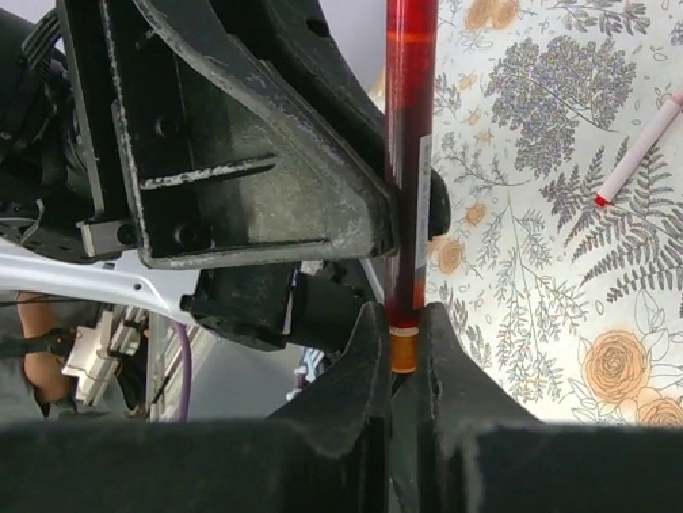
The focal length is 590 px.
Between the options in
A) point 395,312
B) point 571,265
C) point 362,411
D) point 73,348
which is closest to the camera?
point 362,411

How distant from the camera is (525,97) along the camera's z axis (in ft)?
1.424

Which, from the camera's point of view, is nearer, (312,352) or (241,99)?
(241,99)

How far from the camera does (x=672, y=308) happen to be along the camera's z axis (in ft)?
0.930

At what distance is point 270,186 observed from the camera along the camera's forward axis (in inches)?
5.68

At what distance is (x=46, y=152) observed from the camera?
251mm

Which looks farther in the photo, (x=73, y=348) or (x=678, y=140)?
(x=73, y=348)

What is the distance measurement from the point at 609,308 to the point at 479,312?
107 millimetres

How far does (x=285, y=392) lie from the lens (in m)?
0.628

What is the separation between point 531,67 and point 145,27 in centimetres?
34.9

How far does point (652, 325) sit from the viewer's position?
0.954ft

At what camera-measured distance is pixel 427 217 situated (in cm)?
12.3

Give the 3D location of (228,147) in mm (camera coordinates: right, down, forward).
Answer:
(-29, -28, 155)

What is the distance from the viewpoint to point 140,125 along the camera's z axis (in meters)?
0.164

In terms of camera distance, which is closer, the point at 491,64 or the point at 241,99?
the point at 241,99

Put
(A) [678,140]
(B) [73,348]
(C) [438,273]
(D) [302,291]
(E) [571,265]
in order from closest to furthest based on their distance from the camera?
(A) [678,140] < (E) [571,265] < (C) [438,273] < (D) [302,291] < (B) [73,348]

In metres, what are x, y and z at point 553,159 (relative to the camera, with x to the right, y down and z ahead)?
(0.147, -0.067, 0.389)

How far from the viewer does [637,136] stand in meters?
0.334

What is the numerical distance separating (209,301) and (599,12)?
0.353m

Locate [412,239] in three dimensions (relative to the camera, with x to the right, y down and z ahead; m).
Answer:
(0.015, -0.004, 0.123)

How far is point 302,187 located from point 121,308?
1385 mm

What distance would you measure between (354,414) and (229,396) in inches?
27.93
